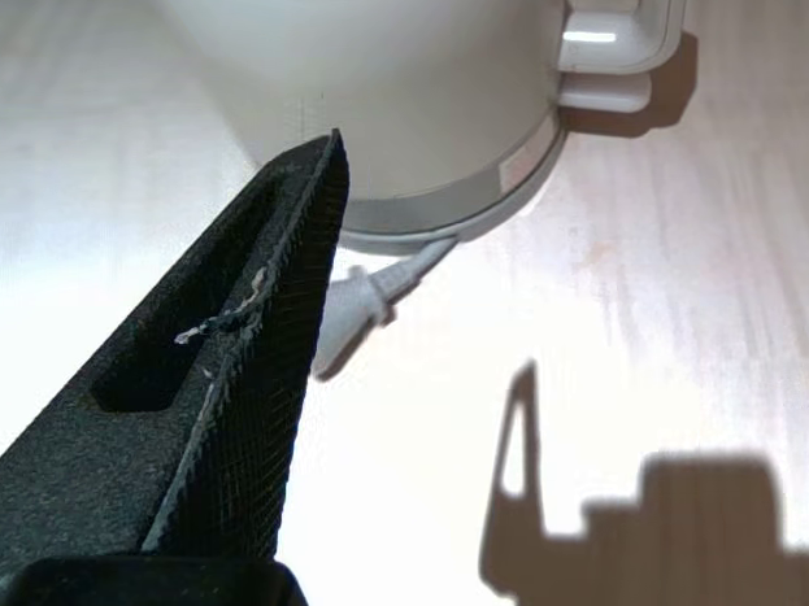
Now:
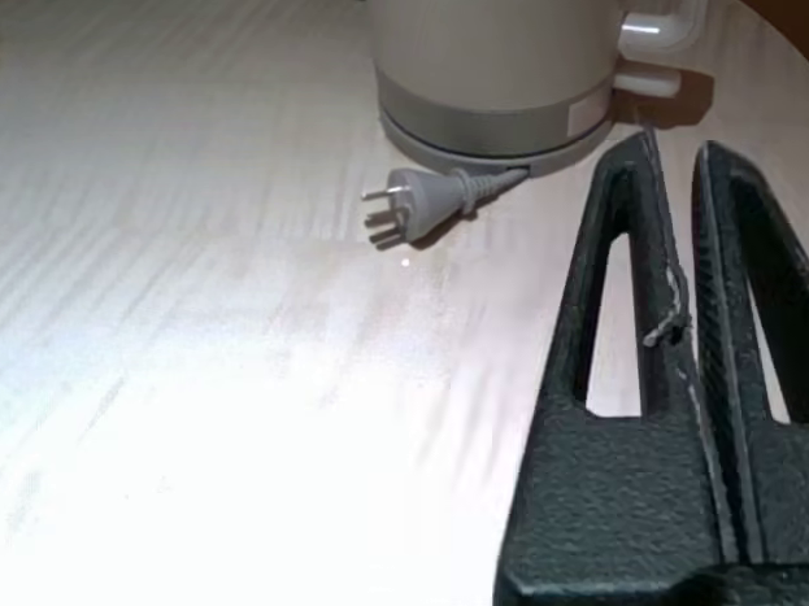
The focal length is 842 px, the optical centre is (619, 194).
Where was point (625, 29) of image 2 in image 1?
[568, 39]
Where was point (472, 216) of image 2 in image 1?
[388, 318]
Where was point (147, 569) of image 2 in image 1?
out of view
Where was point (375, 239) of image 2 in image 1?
hidden
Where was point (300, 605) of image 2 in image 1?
out of view
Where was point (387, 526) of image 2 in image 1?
out of view
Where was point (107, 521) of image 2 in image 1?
out of view
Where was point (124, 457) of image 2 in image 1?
out of view
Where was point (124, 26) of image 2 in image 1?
out of view
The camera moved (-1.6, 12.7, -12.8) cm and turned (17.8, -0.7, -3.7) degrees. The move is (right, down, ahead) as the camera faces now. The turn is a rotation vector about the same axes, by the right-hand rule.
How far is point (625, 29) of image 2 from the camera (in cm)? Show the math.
Match in image 1: (568, 39)
Lens distortion: small
Corrected for the turn = (568, 39) rotated by (-17.8, 0.7, 3.7) degrees = (580, 300)
Disparity in y = 300 - 29 = 271 px
Pixels from centre = 300 - 194 = 106 px
Depth = (focal length * move down - pixels from centre * move ahead) / disparity = (842 * 12.7 - 106 * (-12.8)) / 271 = (10693.4 - (-1356.8)) / 271 = 12050.2 / 271 = 44.5 cm
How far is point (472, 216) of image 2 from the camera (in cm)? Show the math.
Match in image 1: (388, 318)
Lens distortion: small
Corrected for the turn = (388, 318) rotated by (-17.8, 0.7, 3.7) degrees = (360, 589)
Disparity in y = 589 - 216 = 373 px
Pixels from centre = 589 - 194 = 395 px
Depth = (focal length * move down - pixels from centre * move ahead) / disparity = (842 * 12.7 - 395 * (-12.8)) / 373 = (10693.4 - (-5056)) / 373 = 15749.4 / 373 = 42.2 cm
